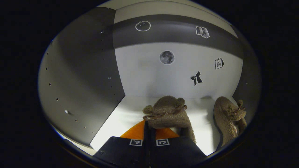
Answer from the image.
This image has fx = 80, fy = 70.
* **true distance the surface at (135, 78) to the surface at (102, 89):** 10.5 cm.
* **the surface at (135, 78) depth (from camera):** 23.3 cm.
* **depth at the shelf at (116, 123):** 16.4 cm.
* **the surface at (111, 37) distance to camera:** 15.6 cm.
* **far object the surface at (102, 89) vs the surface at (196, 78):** The surface at (196, 78).
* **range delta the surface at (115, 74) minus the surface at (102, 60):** 6.0 cm.
